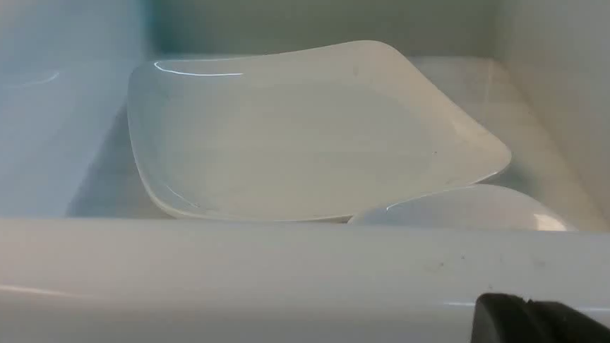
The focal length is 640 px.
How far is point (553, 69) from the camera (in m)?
0.479
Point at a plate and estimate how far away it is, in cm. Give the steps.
Pixel: (302, 135)
Endpoints: (133, 152), (472, 118)
Apparent span = √((472 − 133)² + (152 − 118)²) = 341 px
Actual span ≈ 24.8 cm
Depth = focal length × actual span / apparent span = 640 × 24.8 / 341 = 46.5 cm
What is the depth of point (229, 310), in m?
0.139
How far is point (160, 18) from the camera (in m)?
0.567
